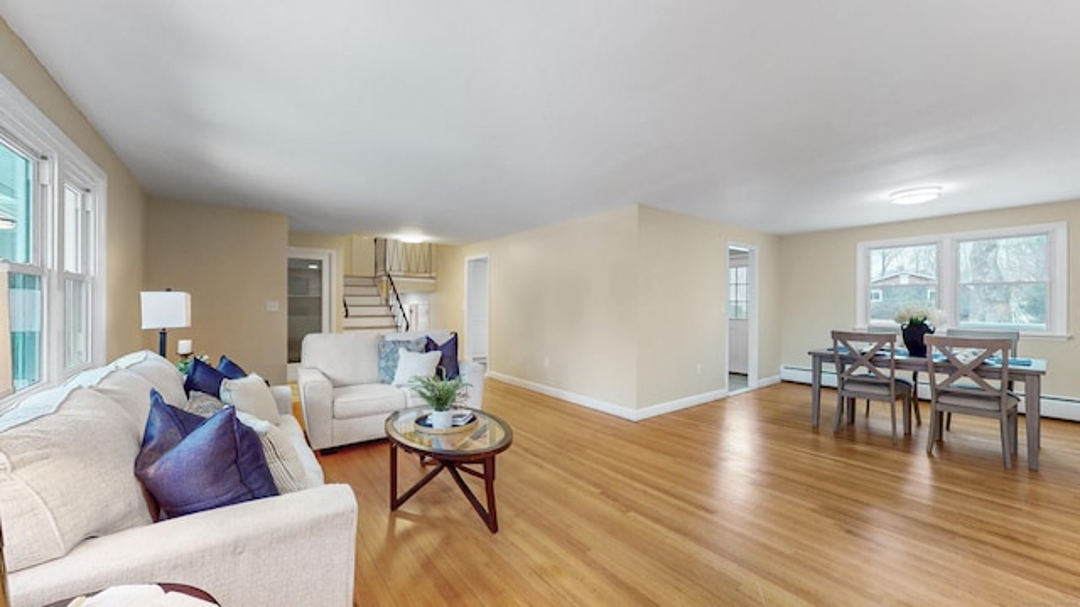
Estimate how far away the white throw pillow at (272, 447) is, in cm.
157.4
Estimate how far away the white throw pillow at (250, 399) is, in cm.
241.4
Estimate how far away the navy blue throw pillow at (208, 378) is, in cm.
235.2
